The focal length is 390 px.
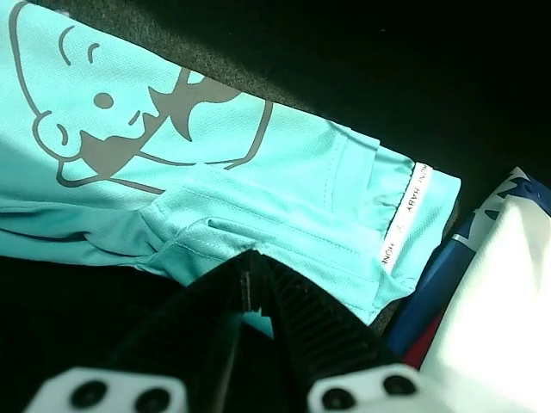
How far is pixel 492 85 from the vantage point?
24.4 cm

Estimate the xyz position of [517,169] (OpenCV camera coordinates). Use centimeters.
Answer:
(15.3, -2.0, 24.4)

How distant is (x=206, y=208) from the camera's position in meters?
0.21

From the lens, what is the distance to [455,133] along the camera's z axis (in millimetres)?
244

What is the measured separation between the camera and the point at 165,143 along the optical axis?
0.22 m

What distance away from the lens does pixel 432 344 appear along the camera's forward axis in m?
0.21

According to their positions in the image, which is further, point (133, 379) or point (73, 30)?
point (73, 30)

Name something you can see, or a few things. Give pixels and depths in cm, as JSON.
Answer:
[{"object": "small white label", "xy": [405, 215], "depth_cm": 23.6}]

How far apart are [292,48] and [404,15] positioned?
2.79 inches

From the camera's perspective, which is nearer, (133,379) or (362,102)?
(133,379)

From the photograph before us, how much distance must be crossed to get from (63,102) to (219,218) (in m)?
0.10

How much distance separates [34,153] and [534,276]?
0.884ft

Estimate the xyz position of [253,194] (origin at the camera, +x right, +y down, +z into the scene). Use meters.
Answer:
(-0.010, -0.004, 0.221)

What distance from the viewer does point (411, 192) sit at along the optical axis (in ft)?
0.78

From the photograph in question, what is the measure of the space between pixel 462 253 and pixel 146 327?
0.647 ft

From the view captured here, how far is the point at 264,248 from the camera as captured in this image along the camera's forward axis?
8.44 inches

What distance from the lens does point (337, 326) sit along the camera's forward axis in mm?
97
